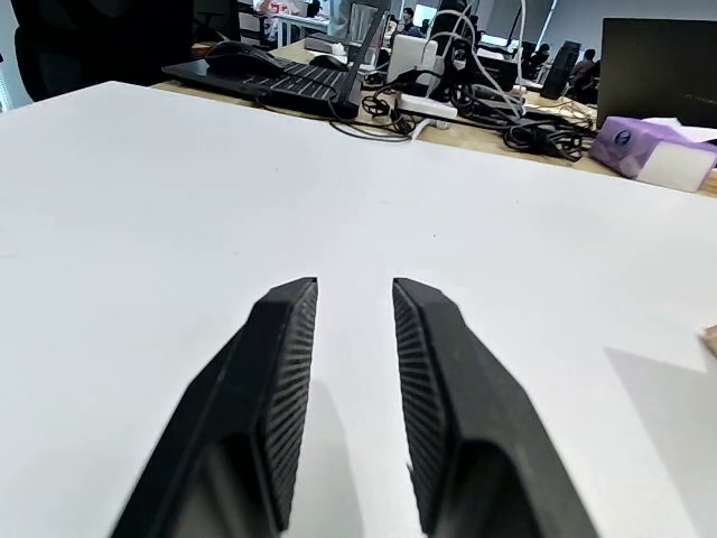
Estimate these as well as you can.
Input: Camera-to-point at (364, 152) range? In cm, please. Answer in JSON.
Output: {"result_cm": 38.5}
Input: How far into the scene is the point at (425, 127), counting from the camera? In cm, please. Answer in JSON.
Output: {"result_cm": 56.8}
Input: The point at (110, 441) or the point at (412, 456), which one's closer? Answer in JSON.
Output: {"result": "point at (412, 456)"}
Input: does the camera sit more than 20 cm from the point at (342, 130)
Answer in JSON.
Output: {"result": true}
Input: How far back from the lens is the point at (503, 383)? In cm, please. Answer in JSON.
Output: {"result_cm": 6.2}
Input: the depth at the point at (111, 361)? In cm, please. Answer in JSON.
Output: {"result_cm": 12.7}
